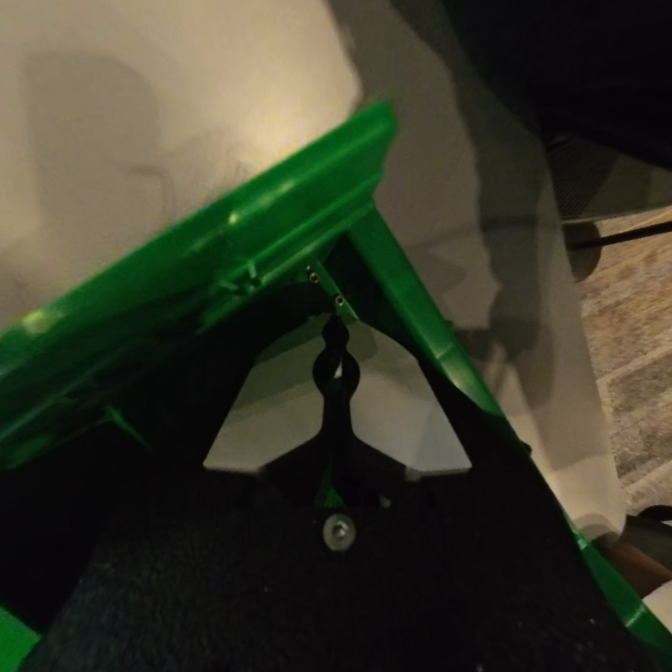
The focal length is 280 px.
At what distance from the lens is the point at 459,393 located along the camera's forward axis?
0.08 meters

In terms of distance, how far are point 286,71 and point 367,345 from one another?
15.0 centimetres

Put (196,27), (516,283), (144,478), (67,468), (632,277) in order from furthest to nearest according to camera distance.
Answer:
(632,277), (516,283), (196,27), (67,468), (144,478)

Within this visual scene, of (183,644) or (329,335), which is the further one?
(329,335)

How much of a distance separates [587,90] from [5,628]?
0.31 metres

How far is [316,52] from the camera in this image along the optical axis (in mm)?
147

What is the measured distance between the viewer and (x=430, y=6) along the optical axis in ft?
0.52

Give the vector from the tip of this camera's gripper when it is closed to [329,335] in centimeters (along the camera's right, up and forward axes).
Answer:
(-0.3, -0.9, -2.8)

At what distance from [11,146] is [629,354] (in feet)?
5.27

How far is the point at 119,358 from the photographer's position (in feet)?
0.24

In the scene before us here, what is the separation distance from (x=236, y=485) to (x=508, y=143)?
231mm

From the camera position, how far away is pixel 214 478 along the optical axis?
62 millimetres

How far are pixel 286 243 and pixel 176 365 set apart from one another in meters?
0.10

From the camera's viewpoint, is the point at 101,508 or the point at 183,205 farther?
the point at 183,205

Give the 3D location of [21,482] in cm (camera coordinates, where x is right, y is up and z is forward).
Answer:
(-10.6, -5.0, 9.5)

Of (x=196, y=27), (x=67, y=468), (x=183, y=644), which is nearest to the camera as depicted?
(x=183, y=644)

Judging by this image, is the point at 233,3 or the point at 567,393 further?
the point at 567,393

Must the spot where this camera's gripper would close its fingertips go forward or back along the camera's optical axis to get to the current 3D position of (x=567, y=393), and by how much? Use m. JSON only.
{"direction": "forward", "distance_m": 0.059}

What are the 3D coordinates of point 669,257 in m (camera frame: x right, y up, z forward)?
(1.293, 0.304, 1.092)

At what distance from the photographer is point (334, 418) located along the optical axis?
153 mm

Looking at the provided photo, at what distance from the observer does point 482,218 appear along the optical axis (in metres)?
0.18

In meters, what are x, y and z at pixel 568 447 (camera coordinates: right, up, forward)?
(0.170, -0.081, 0.206)

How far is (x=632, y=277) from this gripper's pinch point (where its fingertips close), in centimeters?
145.8

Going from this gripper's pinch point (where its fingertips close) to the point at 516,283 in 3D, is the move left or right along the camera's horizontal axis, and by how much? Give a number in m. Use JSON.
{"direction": "right", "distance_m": 0.119}

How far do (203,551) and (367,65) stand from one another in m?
0.21

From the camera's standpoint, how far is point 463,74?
0.17 metres

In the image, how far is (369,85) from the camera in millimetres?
155
